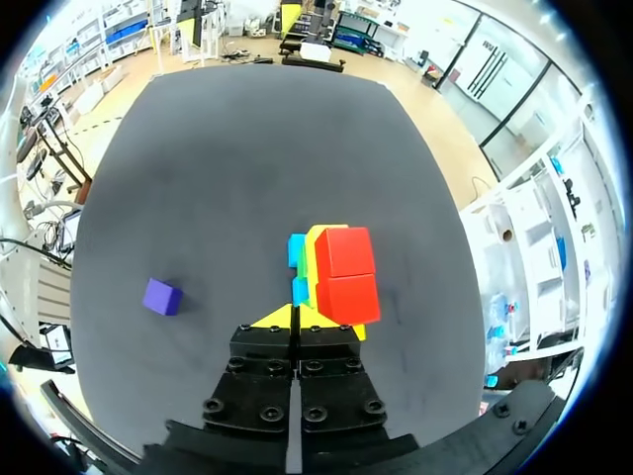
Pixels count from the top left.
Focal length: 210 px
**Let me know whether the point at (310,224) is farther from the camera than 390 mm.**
No

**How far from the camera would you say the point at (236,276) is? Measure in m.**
0.216 m

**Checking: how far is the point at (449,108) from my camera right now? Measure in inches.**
102.4 in

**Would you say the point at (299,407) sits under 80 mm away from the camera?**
No

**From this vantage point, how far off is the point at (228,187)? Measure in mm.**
255 mm

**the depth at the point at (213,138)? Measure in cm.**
28.3 cm

